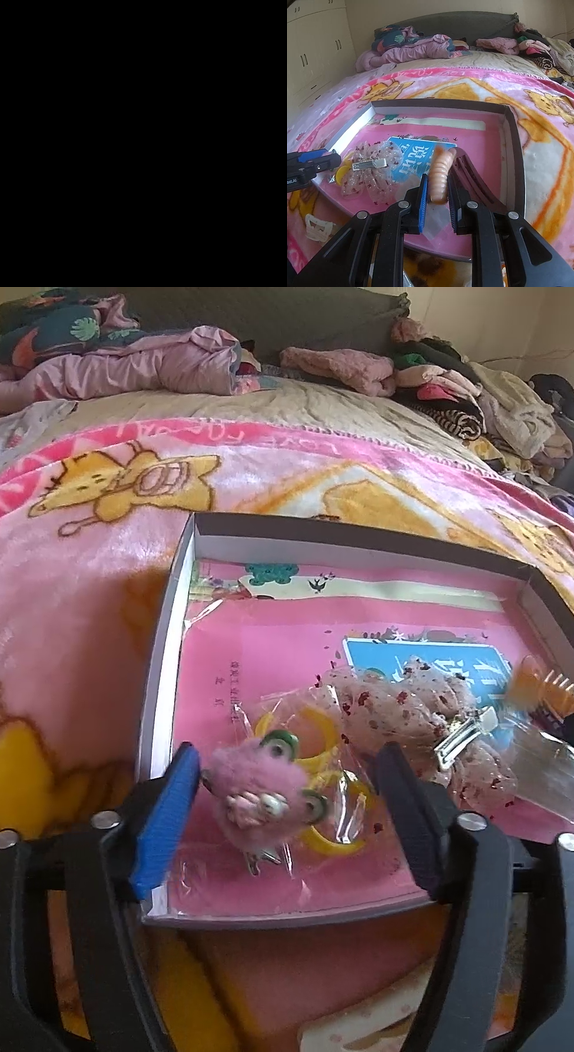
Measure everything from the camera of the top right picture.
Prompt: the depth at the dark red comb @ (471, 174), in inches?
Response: 5.9 in

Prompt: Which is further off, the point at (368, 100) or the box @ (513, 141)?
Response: The point at (368, 100)

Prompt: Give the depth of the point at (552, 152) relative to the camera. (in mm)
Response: 152 mm

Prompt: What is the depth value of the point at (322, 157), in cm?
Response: 13.2 cm

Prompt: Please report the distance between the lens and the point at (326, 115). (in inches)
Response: 17.0 in

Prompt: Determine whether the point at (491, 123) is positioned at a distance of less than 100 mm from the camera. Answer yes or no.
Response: No

